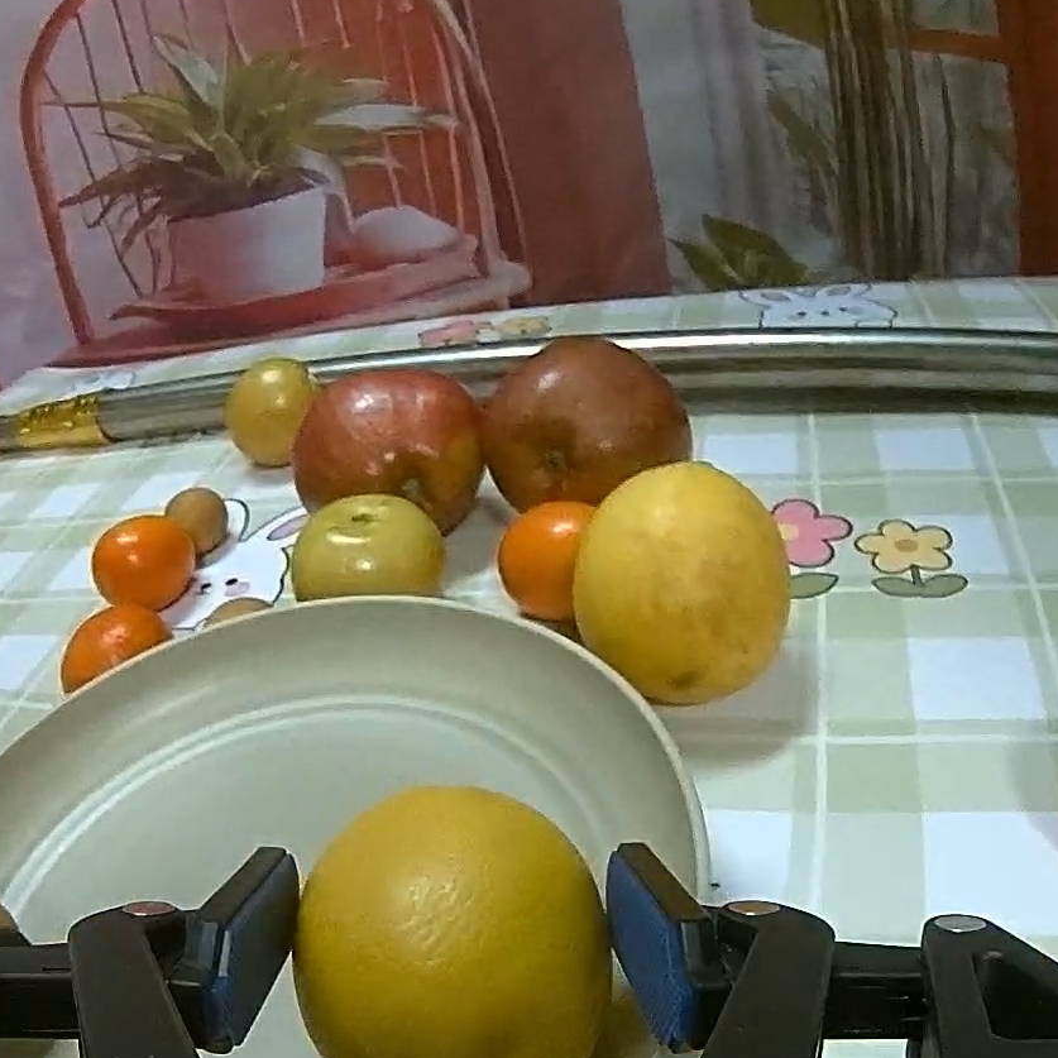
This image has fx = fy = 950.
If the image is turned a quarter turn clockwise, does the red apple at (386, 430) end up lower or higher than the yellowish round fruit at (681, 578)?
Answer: higher
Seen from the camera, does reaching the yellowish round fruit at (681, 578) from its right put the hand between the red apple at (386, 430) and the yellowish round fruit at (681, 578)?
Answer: no
